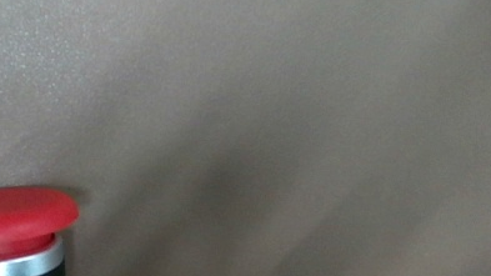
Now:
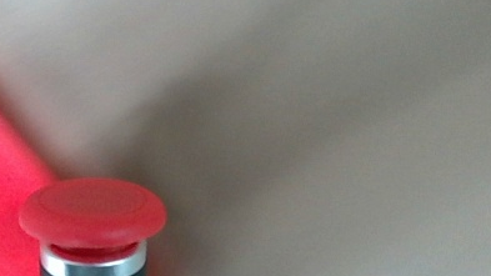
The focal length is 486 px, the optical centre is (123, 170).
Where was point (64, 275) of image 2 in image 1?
moved
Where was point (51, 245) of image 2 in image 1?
moved
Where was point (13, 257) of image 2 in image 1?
out of view
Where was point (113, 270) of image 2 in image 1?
moved
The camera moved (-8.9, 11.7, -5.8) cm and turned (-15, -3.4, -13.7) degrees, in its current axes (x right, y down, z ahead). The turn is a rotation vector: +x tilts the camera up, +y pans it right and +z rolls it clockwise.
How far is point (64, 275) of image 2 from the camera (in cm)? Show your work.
Same point in image 1: it moved, so can't triangulate
Depth by eye ~ 13.0 cm
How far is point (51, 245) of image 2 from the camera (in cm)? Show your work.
Same point in image 1: it moved, so can't triangulate
Depth by eye ~ 13.5 cm
